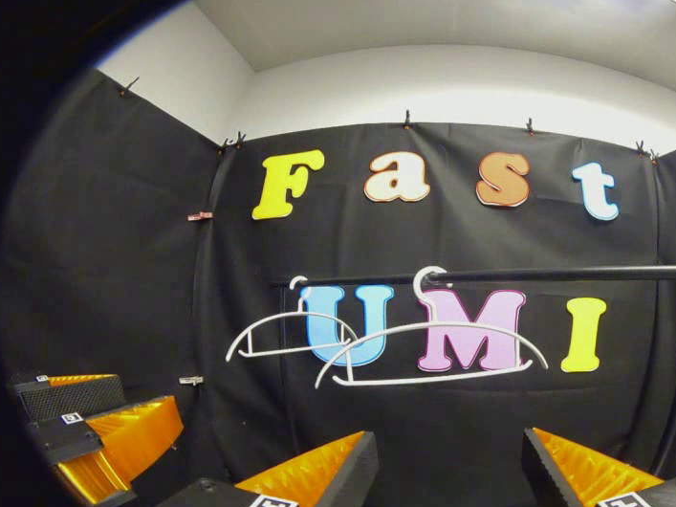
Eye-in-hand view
[INFO] pixel (669, 210) or pixel (671, 142) farther away: Pixel (671, 142).
[INFO] depth of pixel (255, 102): 164 centimeters.
[INFO] sensor-to-pixel (228, 165) distance: 128 centimeters.
[INFO] dist pixel (228, 165) to pixel (671, 142): 237 centimeters.
[INFO] pixel (436, 396) z-depth: 86 centimeters.
